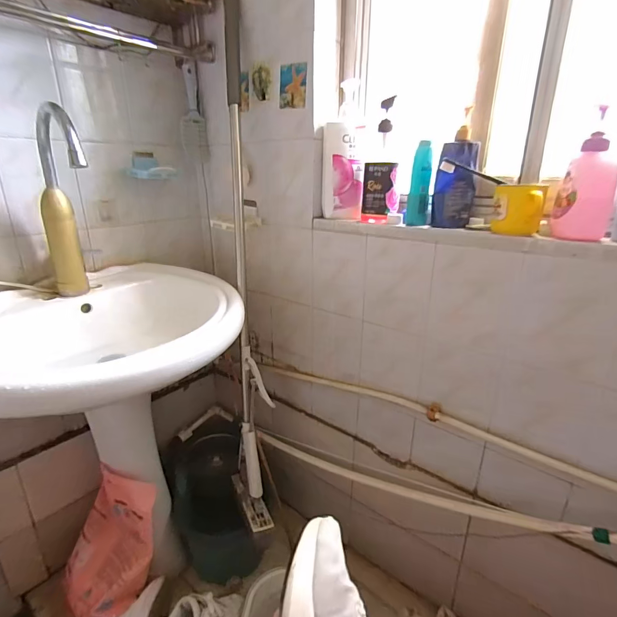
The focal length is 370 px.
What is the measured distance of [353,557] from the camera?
107.2 cm

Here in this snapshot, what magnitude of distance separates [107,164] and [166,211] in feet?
0.620

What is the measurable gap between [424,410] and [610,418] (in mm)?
317

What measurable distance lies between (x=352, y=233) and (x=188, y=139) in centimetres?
55.0

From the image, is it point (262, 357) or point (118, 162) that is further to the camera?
point (262, 357)

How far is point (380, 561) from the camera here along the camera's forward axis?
1.041 metres

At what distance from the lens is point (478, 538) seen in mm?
833

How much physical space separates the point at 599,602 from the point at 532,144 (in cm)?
86.4

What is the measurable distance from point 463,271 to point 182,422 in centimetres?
101.9

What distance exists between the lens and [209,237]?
1104mm

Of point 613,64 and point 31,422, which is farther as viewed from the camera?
point 31,422

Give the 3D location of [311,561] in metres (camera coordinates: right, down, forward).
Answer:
(0.002, 0.251, 0.369)

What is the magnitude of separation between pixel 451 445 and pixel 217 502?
676mm

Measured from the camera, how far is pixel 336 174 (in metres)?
0.842

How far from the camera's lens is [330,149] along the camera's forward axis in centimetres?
83.9

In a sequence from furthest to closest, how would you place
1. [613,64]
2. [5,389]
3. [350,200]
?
[350,200] > [613,64] > [5,389]

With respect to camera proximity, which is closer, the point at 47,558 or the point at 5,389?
the point at 5,389

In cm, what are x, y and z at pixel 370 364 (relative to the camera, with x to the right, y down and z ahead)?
(14.6, 13.3, 89.8)

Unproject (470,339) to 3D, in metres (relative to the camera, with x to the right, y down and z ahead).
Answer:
(0.316, 0.060, 0.743)

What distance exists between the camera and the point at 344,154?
83.3 centimetres

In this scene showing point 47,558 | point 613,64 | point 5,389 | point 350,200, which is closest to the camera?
point 5,389

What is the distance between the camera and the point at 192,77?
3.190 feet

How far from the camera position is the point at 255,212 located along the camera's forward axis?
3.246 ft
